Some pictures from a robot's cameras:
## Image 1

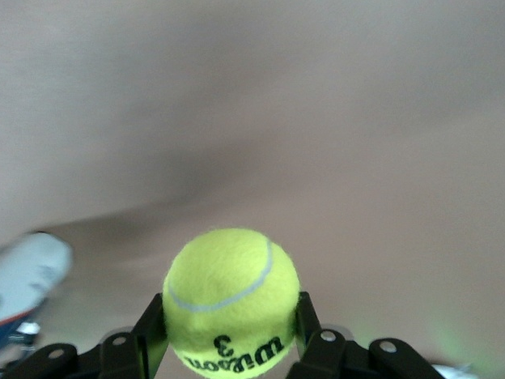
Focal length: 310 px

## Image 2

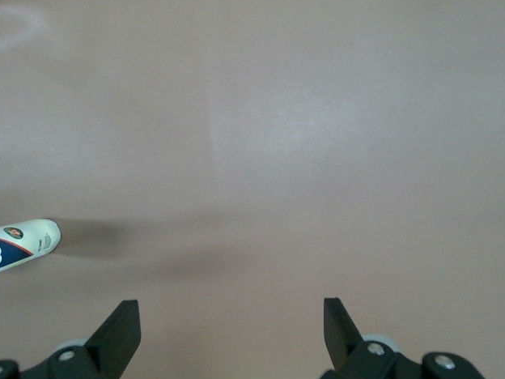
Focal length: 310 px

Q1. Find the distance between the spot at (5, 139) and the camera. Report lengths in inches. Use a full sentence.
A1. The distance from the camera to the spot at (5, 139) comes out to 24.2 in.

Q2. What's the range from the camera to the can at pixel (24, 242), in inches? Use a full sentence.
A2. The can at pixel (24, 242) lies at roughly 20.6 in from the camera.

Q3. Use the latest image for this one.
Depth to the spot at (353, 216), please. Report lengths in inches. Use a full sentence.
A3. The range from the camera to the spot at (353, 216) is 25.0 in.

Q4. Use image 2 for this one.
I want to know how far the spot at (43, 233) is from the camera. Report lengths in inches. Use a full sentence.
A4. The camera sees the spot at (43, 233) at a depth of 22.7 in.

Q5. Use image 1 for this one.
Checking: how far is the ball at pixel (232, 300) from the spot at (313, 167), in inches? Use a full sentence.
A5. As the crow flies, the ball at pixel (232, 300) to the spot at (313, 167) is 9.5 in.

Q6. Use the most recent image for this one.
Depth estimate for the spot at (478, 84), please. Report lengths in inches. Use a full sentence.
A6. The spot at (478, 84) lies at roughly 24.1 in from the camera.

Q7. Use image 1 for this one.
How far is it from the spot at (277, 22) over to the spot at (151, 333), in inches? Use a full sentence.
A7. A string stretched from the spot at (277, 22) to the spot at (151, 333) would measure 9.7 in.

